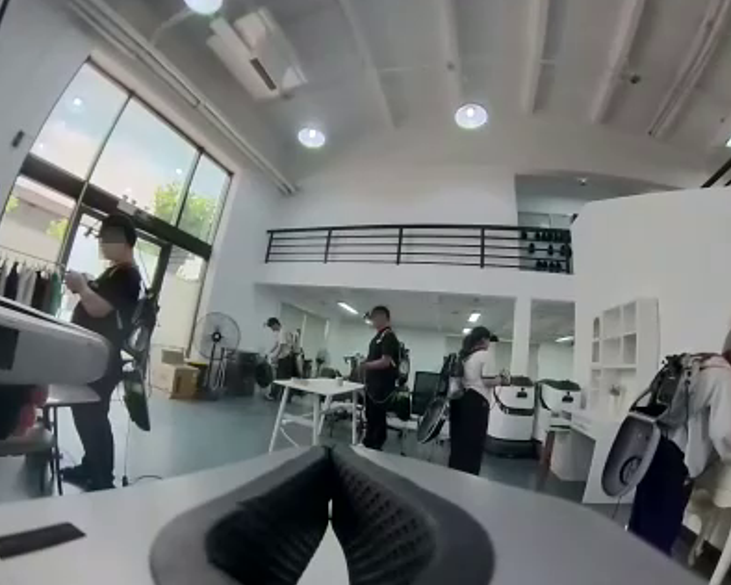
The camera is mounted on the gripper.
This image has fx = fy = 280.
- Report the depth value at the spot at pixel <294, 112>. (in m) Leave out the unit.
= 4.9
- At what distance from the camera does the spot at pixel <180, 348> appear in m? Leave out the unit.
= 4.1
- in the picture how much farther away the spot at pixel <175, 153> is than the spot at pixel <138, 363>
(in m) Leave out the unit.
= 2.6
- Please tell me the depth of the spot at pixel <390, 175> as seen from the camera. (in m) Leave out the unit.
= 5.4
- Does the spot at pixel <525, 229> lie beyond 2m of the camera? Yes or no?
= yes
